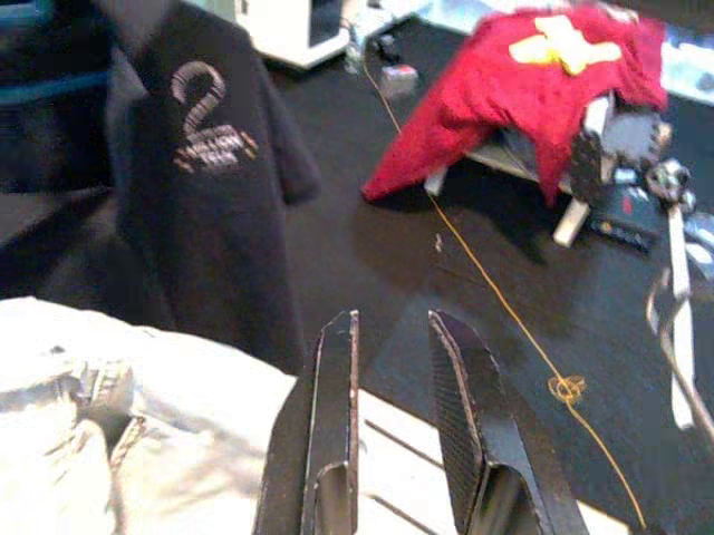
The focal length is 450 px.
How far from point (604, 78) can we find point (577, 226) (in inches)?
17.78

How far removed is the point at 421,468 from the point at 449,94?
893 mm

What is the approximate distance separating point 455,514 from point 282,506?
33 millimetres

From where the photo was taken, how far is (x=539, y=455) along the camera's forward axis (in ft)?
0.227

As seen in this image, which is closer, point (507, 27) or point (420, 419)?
point (420, 419)

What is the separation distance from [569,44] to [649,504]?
111.3 cm

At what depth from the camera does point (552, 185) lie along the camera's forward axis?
1.117 metres

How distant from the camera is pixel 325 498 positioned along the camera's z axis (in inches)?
2.57

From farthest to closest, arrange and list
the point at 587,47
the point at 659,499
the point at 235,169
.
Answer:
1. the point at 587,47
2. the point at 659,499
3. the point at 235,169

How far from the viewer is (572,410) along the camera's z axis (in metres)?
1.026

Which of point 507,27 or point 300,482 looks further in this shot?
point 507,27

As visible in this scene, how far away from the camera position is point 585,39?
1256mm

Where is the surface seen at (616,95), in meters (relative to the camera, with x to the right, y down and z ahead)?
(0.634, -0.408, 1.098)

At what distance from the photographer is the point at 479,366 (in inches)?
3.36

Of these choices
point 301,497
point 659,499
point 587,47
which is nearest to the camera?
point 301,497

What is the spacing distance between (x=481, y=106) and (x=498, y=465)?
1.180 meters

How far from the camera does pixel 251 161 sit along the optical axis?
0.410 m

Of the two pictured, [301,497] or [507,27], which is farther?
[507,27]

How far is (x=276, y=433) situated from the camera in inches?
2.94

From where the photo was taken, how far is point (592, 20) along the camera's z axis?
129.9 centimetres

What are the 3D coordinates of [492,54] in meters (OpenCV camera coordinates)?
(0.365, -0.557, 1.205)

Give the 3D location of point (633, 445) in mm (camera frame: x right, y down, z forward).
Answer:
(604, 396, 984)

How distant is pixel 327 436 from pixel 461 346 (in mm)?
34
